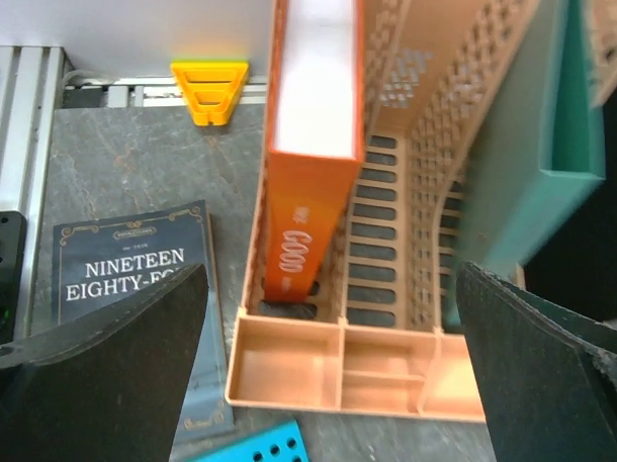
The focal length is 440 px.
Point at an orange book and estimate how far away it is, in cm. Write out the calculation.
Position in the image: (315, 135)
Edge pixels: (266, 139), (363, 139)
Apparent size = 363 - 266 = 97 px
True size: about 4.3 cm
Depth = focal length * true size / apparent size = 440 * 4.3 / 97 = 19.5 cm
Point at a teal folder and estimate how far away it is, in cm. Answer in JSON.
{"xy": [535, 164], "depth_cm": 18.5}
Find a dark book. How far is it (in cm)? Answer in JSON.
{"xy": [115, 254], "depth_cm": 41.0}
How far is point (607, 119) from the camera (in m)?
0.377
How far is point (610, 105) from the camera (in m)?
0.376
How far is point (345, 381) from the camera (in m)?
0.393
